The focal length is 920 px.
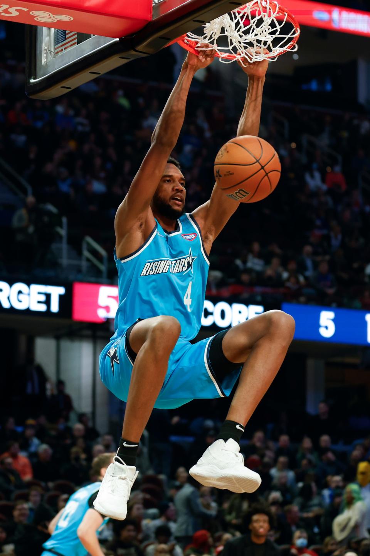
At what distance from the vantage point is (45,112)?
1738 centimetres

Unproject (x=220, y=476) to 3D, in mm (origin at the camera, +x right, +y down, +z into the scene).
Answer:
(170, 954, 4422)

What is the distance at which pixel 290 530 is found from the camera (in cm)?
1085

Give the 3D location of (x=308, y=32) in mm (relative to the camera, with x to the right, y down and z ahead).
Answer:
(3151, -6243, 23422)

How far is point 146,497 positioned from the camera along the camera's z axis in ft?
36.9

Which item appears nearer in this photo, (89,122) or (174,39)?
(174,39)

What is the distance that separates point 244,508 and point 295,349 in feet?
25.5

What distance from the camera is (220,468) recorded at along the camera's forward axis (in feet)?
14.6

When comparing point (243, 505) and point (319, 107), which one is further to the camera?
point (319, 107)

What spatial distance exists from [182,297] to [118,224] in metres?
0.53

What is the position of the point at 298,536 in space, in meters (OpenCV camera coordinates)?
(1.29, 2.94, 10.46)

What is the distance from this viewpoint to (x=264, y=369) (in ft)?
15.3

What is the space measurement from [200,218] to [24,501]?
5.63 meters

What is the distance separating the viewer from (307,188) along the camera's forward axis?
19562 mm

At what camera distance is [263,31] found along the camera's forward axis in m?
5.31

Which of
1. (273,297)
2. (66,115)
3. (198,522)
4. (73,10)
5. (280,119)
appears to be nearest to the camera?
(73,10)

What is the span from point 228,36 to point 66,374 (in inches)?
505

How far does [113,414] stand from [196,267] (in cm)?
1163

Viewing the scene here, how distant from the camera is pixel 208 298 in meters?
14.1

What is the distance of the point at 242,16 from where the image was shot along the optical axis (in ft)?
20.3

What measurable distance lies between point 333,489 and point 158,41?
9.40 m

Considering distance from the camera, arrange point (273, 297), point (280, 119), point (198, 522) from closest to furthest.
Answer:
point (198, 522) < point (273, 297) < point (280, 119)

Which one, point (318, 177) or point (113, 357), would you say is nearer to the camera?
point (113, 357)
